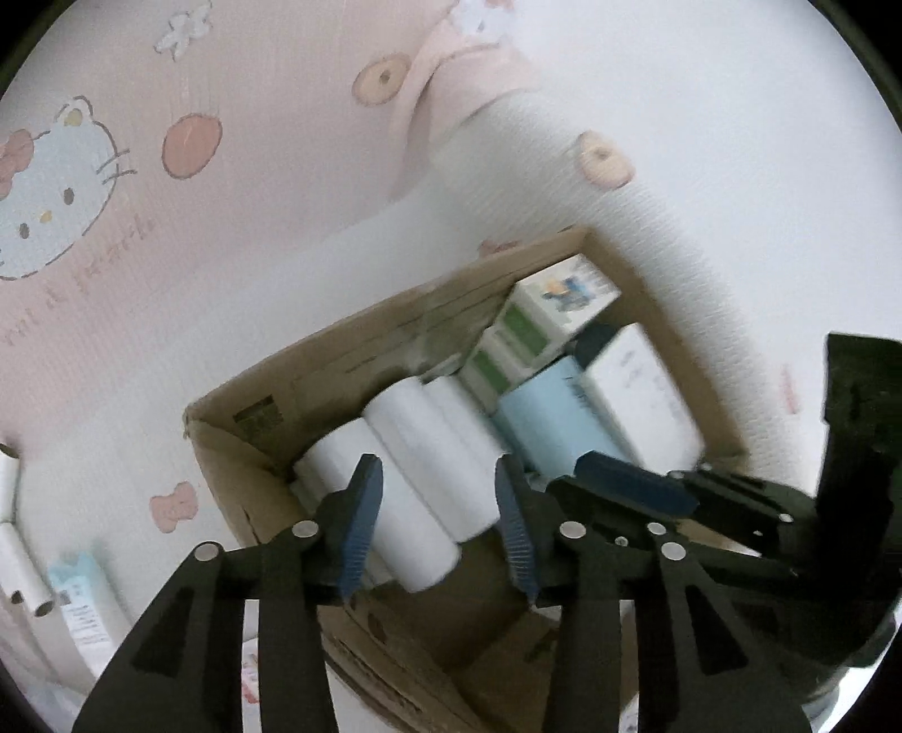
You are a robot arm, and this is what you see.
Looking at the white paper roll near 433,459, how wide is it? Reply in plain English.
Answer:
The white paper roll near 433,459 is roughly 4.1 cm across.
